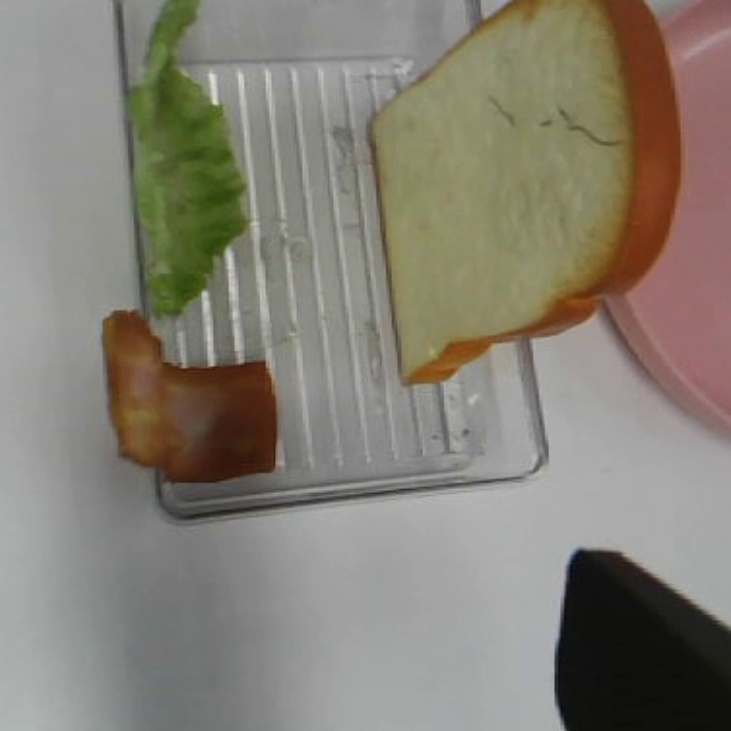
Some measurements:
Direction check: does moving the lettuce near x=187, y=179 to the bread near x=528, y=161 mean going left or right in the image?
right

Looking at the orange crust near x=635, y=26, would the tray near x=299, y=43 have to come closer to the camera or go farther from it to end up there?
closer

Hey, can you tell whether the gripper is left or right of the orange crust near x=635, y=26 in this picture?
left

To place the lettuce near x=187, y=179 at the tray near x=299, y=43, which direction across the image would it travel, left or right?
right

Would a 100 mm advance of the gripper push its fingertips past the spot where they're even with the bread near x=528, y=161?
no

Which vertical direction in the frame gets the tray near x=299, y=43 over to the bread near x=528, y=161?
down

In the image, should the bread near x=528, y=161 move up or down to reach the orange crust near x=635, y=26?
up

